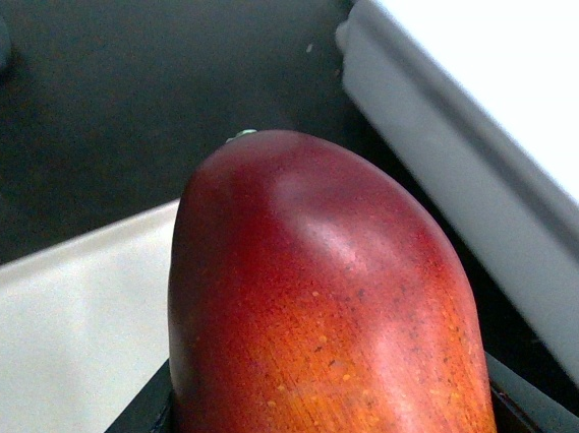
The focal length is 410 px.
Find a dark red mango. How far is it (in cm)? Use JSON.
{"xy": [326, 353], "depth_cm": 6.1}
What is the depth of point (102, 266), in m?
0.231
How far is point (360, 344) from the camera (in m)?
0.062
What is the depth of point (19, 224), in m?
0.246
